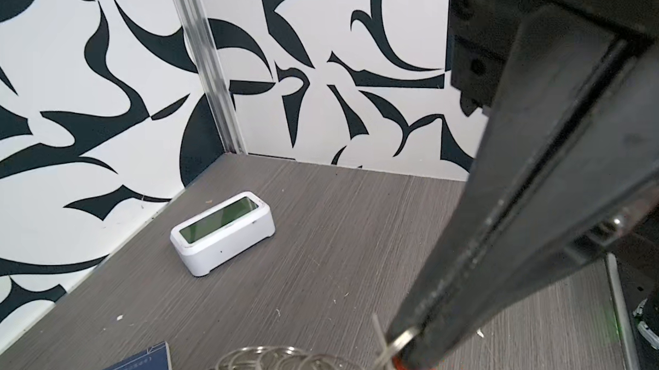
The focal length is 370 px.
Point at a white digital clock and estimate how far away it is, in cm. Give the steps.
Pixel: (221, 232)
Edge pixels: (210, 208), (237, 253)
Size in pixels = sqrt((237 - 210)^2 + (253 - 208)^2) = 52 px
Physical size ≈ 8.0 cm
Depth = focal length * physical size / size in pixels = 370 * 8.0 / 52 = 56.9 cm
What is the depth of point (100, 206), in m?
0.584
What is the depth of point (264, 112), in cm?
78.1
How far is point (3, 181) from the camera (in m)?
0.466
